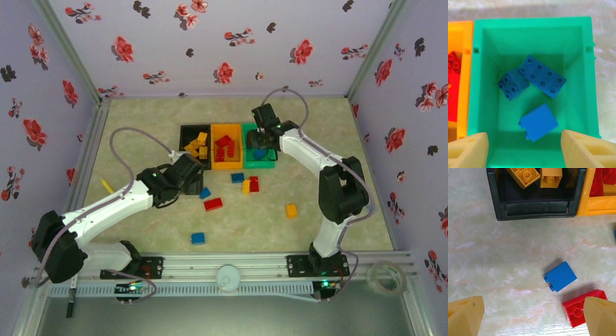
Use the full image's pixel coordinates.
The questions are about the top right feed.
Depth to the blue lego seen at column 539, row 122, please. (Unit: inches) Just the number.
6.6
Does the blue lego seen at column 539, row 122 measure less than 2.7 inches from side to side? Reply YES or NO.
YES.
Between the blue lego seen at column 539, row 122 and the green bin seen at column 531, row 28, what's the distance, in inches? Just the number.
4.3
